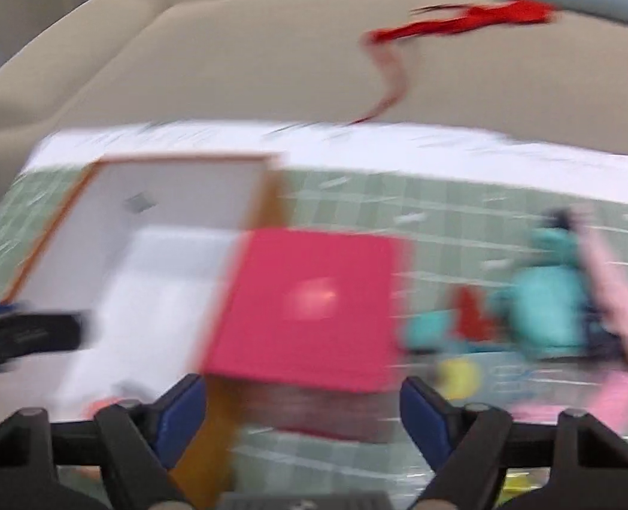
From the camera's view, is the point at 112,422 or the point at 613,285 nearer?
the point at 112,422

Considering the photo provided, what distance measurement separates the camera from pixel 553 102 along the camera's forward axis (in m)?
0.60

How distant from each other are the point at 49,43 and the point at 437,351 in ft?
3.86

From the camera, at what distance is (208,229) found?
0.50m

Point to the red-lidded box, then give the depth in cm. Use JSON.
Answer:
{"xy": [311, 306], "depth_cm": 28.7}

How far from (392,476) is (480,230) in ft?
0.89

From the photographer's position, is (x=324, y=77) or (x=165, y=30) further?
(x=165, y=30)

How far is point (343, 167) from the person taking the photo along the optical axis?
54.8cm

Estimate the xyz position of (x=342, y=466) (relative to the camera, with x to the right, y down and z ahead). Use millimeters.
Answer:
(23, 167, 327)

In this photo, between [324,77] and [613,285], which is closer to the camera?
[613,285]

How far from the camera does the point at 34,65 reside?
87.5 cm

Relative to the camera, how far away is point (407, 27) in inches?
29.14

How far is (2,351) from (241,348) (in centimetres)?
15.7

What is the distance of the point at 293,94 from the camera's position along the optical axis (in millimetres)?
690

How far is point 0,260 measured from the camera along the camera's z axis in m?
0.54

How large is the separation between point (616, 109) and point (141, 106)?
822mm

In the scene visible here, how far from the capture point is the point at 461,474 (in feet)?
0.22

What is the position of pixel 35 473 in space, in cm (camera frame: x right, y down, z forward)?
(-4.5, 3.5, 5.6)
